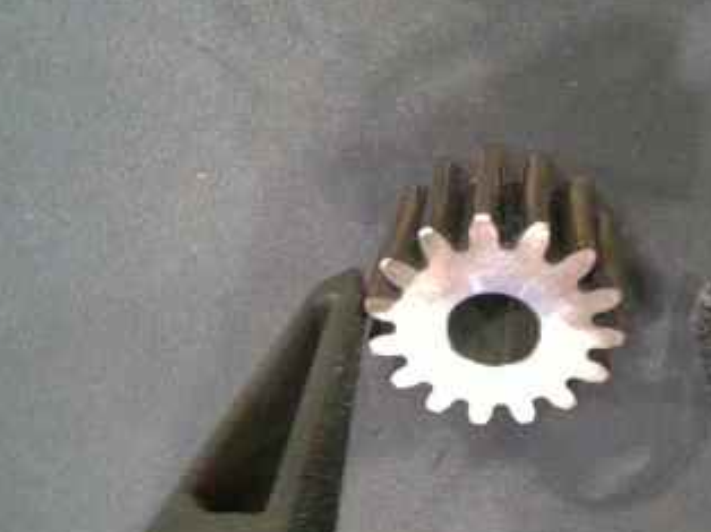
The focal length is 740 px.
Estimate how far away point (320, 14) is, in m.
0.11
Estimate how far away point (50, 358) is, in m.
0.16
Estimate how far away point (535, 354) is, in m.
0.12
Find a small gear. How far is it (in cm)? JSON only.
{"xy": [492, 290], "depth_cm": 11.3}
